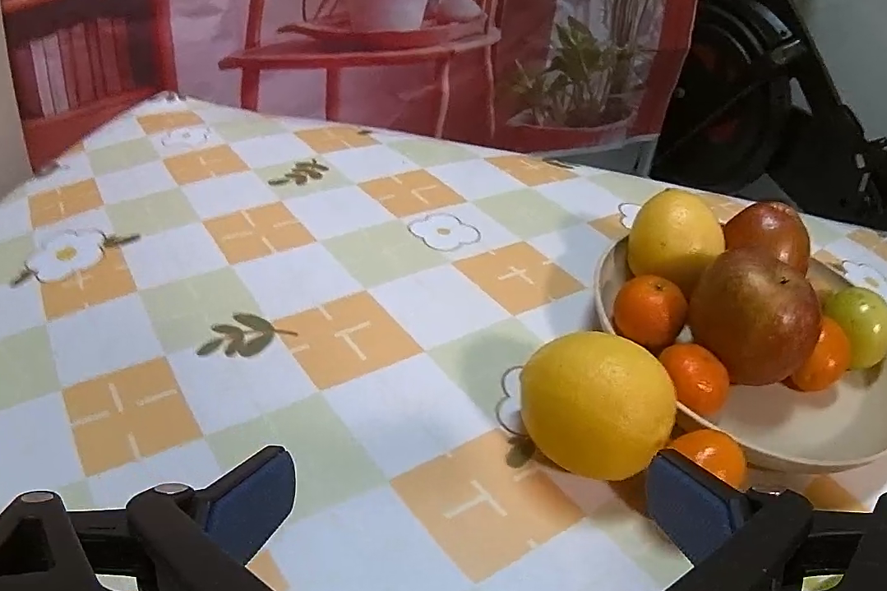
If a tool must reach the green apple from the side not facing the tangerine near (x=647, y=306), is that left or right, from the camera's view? right
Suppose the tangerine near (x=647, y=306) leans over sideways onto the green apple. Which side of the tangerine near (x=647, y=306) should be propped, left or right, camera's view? right
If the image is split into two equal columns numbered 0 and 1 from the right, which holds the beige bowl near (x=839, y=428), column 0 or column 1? column 0
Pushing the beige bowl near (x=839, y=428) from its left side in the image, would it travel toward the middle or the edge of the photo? the edge
